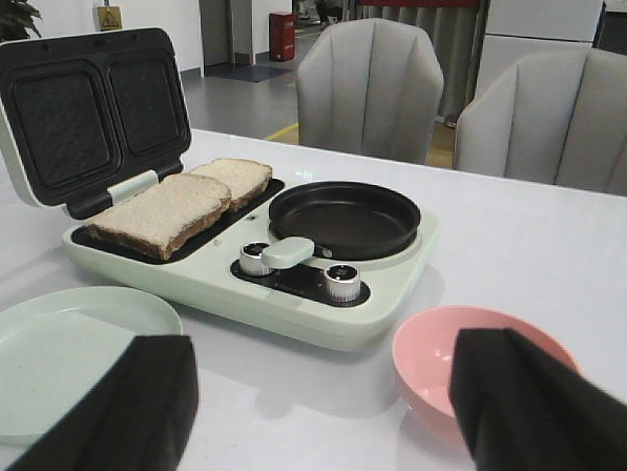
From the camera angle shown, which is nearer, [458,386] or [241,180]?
[458,386]

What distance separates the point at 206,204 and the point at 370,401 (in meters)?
0.262

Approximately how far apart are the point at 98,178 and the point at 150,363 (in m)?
0.537

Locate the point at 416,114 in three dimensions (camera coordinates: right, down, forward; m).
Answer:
(0.341, -0.402, 1.711)

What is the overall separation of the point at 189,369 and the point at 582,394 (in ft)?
0.233

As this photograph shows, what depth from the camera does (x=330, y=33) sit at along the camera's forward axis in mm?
1752

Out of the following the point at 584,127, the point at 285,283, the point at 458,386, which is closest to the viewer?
the point at 458,386

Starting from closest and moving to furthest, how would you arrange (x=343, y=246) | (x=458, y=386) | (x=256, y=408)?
(x=458, y=386) → (x=256, y=408) → (x=343, y=246)

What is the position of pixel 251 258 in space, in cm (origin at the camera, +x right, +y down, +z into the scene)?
(-5.5, 2.0, 46.2)

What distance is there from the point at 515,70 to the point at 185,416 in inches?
52.12

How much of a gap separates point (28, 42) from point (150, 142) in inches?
7.40

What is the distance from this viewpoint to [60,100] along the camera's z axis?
53.8 centimetres

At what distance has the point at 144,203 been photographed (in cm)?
55.5

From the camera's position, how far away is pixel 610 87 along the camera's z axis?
1.177 meters

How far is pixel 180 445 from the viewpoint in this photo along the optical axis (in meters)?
0.099

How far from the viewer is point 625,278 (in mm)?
603

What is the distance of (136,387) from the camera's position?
93mm

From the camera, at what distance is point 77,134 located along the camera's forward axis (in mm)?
561

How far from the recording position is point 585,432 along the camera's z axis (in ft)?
0.242

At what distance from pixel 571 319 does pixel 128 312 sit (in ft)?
1.446

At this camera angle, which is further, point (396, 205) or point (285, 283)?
point (396, 205)

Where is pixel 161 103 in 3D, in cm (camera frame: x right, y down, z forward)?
(-19.8, -17.1, 67.1)

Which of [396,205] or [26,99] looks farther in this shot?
[396,205]
